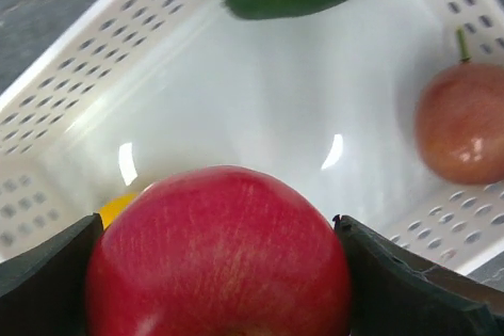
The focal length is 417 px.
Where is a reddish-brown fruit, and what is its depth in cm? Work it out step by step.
Position in the image: (476, 122)
Opposite edges: (463, 185), (491, 64)
Size in pixels = √((491 − 463)² + (185 − 64)²) = 124 px
True size ≈ 6.3 cm
Distance = focal length × true size ÷ size in pixels = 417 × 6.3 ÷ 124 = 21.2 cm
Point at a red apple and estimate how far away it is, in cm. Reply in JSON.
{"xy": [218, 280], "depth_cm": 9.8}
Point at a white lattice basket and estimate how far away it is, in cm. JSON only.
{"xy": [43, 130], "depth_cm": 26.8}
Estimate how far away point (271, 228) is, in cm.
10.4
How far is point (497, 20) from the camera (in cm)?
20.7
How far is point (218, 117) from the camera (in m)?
0.276
